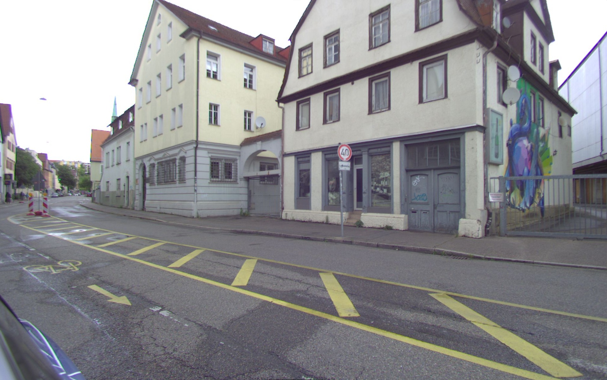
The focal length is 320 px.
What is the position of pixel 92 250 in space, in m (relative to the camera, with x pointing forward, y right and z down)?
(8.26, -5.41, 1.57)

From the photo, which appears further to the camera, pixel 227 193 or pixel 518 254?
pixel 227 193

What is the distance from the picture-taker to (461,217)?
11.1 metres

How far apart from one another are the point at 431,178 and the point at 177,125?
15936 millimetres

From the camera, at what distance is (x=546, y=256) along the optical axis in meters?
7.63

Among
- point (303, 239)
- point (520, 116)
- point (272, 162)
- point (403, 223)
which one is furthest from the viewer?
point (272, 162)

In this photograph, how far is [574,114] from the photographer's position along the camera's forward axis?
20899 mm

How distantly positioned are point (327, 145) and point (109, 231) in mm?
10305

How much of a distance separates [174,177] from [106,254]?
1469 cm

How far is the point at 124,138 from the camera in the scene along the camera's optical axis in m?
30.5

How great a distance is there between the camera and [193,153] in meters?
19.0

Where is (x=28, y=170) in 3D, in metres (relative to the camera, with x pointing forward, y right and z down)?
(64.74, -55.40, -3.61)

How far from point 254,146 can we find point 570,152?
66.1 ft

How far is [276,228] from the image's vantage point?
45.5 feet

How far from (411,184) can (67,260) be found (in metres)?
11.1

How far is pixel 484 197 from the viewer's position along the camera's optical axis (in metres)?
10.7

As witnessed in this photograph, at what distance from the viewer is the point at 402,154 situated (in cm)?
1249

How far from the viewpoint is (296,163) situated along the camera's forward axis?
55.8 ft

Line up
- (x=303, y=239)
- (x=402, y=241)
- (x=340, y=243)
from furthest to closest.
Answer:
(x=303, y=239), (x=340, y=243), (x=402, y=241)

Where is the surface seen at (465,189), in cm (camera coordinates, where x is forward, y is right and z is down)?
(1075, 569, 2)

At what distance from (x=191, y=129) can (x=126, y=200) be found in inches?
602

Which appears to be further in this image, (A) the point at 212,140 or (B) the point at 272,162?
(B) the point at 272,162

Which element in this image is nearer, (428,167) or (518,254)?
(518,254)
